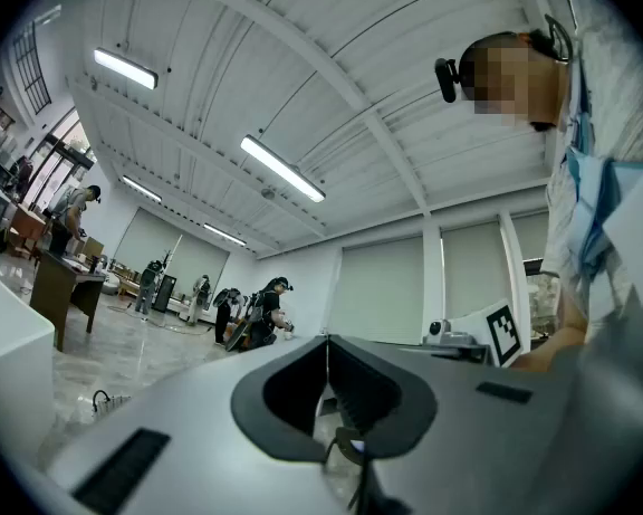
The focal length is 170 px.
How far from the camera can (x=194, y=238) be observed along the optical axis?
4.644 m

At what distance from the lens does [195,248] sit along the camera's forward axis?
465.4cm

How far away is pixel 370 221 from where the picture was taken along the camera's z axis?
2.663 metres

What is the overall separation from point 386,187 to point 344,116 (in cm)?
108.5

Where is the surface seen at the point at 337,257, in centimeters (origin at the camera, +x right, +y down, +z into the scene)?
(31.6, 0.0, 326.7)

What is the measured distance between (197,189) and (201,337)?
3299mm

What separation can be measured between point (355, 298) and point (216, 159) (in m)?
3.050

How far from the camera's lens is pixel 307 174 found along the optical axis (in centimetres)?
221.5

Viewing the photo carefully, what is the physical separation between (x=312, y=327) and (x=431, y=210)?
8.994 ft

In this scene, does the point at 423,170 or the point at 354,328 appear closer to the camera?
the point at 423,170

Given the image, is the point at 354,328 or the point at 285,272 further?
the point at 285,272

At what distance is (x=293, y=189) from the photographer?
2.560m

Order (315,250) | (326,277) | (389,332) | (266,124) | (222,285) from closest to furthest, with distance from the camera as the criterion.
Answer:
(266,124)
(389,332)
(326,277)
(315,250)
(222,285)

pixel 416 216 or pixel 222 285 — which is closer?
pixel 416 216

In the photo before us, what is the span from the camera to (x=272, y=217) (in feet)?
11.506

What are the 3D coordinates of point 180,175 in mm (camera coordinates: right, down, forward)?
(-2867, -1640, 2618)

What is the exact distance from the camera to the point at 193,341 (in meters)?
2.743

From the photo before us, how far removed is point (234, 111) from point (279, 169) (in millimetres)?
891

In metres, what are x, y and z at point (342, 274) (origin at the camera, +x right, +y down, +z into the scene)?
(0.384, 0.313, 3.107)

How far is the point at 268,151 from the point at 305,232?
2.349m

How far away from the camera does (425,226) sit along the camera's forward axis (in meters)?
2.163

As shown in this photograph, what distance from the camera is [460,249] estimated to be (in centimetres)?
182.7

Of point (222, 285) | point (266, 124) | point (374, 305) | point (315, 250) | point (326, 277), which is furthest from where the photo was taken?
point (222, 285)
